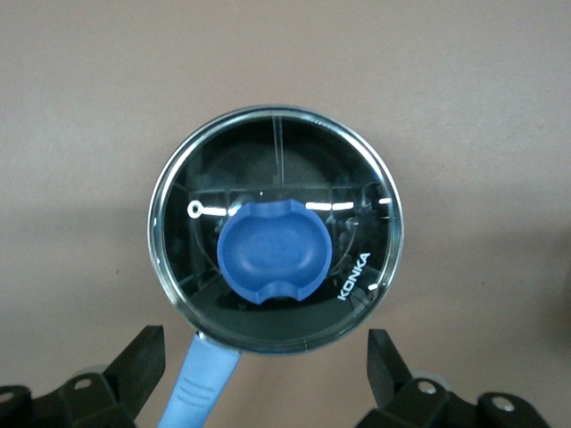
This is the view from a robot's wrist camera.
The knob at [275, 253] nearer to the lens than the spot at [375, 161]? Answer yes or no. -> Yes.
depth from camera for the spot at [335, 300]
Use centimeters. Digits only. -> 23.8
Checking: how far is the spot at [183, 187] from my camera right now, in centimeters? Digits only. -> 23.4
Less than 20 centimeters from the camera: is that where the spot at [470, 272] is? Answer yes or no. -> No.
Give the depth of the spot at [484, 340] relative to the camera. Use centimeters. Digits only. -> 33.5
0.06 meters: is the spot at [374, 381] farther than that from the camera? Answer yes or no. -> Yes.
